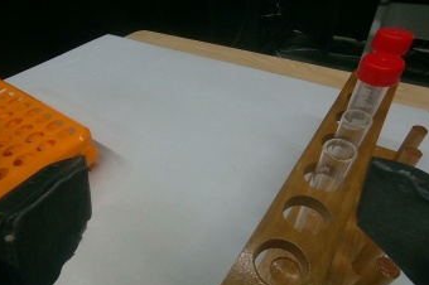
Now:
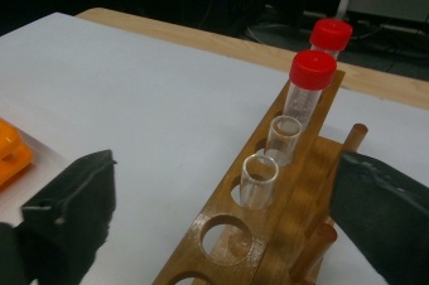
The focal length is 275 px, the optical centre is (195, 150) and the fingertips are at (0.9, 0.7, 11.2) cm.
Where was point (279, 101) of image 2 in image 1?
[340, 103]
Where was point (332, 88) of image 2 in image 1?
[391, 92]
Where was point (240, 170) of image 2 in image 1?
[315, 155]
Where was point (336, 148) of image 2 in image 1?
[388, 154]
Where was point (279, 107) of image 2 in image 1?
[341, 108]
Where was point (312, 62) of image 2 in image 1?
[380, 61]
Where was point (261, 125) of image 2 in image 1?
[324, 124]
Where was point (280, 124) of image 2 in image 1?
[349, 117]
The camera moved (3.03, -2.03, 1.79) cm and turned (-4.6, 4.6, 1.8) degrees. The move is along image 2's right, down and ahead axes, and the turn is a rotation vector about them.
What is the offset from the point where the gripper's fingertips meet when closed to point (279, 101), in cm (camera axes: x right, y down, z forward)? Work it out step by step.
Match in image 1: (340, 103)
Lens distortion: small
With the camera's turn undone = (340, 103) rotated by (4.6, -4.6, -1.8) degrees = (313, 78)
Disparity in x = 313 - 279 = 34 px
Pixels from centre = 313 - 195 = 118 px
Depth = (focal length · move right - pixels from centre · move ahead) / disparity = (275 · 3.03 - 118 · 1.79) / 34 = (833.25 - 211.22) / 34 = 622.03 / 34 = 18.3 cm
Right of the camera = (x - centre x) · depth / focal length = (279 - 195) · 18.3 / 275 = 5.6 cm
Down from the camera = (y - centre y) · depth / focal length = (101 - 150) · 18.3 / 275 = -3.3 cm
From the fingertips = (right, down, depth) - fingertips = (5.6, -3.3, 18.3) - (0.9, 0.7, 11.2) = (4.7, -4.0, 7.1) cm
Between the fingers? no
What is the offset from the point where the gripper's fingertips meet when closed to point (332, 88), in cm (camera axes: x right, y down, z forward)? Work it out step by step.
Match in image 1: (391, 92)
Lens distortion: small
With the camera's turn undone = (391, 92) rotated by (4.6, -4.6, -1.8) degrees = (361, 66)
Disparity in x = 361 - 332 = 29 px
Pixels from centre = 361 - 195 = 166 px
Depth = (focal length · move right - pixels from centre · move ahead) / disparity = (275 · 3.03 - 166 · 1.79) / 29 = (833.25 - 297.14) / 29 = 536.11 / 29 = 18.5 cm
Right of the camera = (x - centre x) · depth / focal length = (332 - 195) · 18.5 / 275 = 9.2 cm
Down from the camera = (y - centre y) · depth / focal length = (88 - 150) · 18.5 / 275 = -4.2 cm
From the fingertips = (right, down, depth) - fingertips = (9.2, -4.2, 18.5) - (0.9, 0.7, 11.2) = (8.3, -4.9, 7.3) cm
Between the fingers? no
